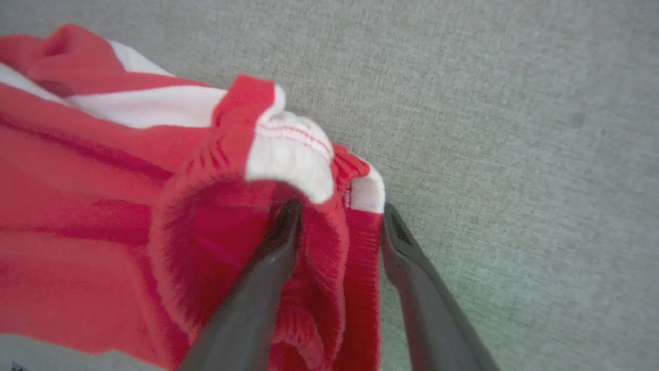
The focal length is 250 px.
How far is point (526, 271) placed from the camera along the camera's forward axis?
0.291 feet

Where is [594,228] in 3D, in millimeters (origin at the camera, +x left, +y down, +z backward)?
(-92, 15, -85)

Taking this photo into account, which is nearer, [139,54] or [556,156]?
[556,156]

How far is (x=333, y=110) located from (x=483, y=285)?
0.09 meters

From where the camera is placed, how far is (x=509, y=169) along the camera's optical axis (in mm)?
89

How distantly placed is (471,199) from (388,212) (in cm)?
3.0

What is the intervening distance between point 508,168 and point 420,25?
0.06 meters

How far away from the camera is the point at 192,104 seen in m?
0.10

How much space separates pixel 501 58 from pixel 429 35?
0.03 m

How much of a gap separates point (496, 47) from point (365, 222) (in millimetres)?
80

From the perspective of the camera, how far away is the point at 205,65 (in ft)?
0.34

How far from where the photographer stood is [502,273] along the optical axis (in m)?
0.09

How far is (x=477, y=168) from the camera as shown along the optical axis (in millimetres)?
91

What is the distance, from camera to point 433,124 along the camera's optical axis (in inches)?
3.66

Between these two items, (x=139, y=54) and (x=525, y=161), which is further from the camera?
(x=139, y=54)

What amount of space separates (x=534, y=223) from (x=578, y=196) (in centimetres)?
1.8

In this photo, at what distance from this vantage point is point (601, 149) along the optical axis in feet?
0.28

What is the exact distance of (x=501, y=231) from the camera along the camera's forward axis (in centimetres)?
9.0

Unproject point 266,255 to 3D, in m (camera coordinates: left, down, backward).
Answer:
(0.020, 0.022, -0.078)

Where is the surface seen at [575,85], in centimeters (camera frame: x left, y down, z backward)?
(-8.6, -3.5, -8.7)
